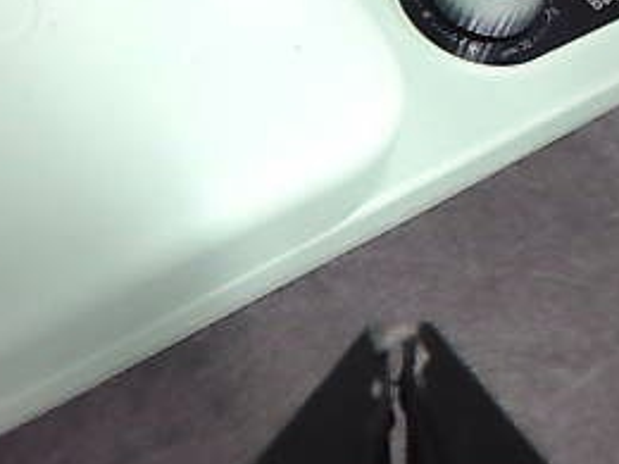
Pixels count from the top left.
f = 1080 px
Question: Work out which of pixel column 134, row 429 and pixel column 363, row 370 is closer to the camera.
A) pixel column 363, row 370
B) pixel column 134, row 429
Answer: A

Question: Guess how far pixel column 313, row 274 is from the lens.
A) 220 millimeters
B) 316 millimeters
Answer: B

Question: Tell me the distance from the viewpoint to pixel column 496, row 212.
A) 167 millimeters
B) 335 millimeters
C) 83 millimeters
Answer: B

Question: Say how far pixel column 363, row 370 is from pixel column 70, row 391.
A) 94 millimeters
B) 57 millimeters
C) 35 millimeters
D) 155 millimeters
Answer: D

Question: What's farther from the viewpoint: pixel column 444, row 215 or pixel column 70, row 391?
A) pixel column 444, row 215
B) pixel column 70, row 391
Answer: A

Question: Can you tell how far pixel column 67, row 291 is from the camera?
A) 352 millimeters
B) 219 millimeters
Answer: B

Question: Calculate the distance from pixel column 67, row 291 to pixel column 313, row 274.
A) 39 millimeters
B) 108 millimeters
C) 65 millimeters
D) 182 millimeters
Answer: B

